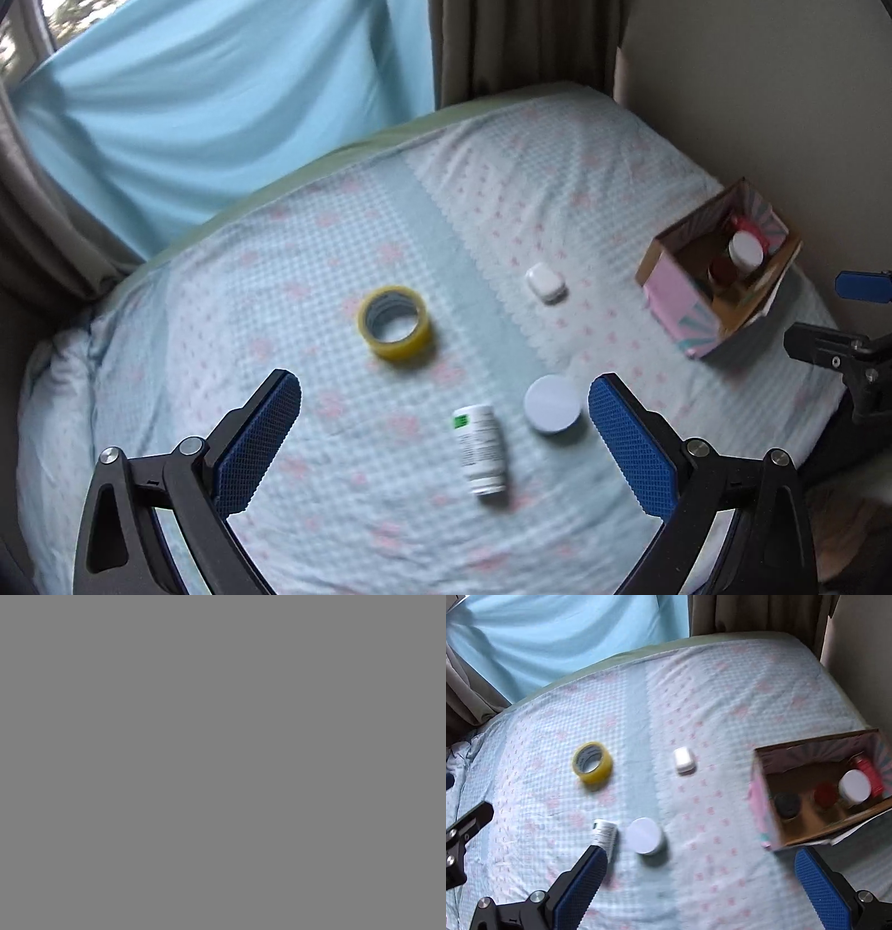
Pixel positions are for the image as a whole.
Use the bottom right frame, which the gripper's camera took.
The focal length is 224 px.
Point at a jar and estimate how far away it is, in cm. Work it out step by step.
Position in the image: (645, 831)
Endpoints: (630, 823), (659, 852)
Size in the image = sqrt((659 - 630)**2 + (852 - 823)**2) = 41 px
Physical size ~ 7.8 cm
Distance from the camera = focal length * physical size / size in the image = 224 * 7.8 / 41 = 42.6 cm
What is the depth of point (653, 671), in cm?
62.8
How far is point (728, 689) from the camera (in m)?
0.564
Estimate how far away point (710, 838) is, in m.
0.422
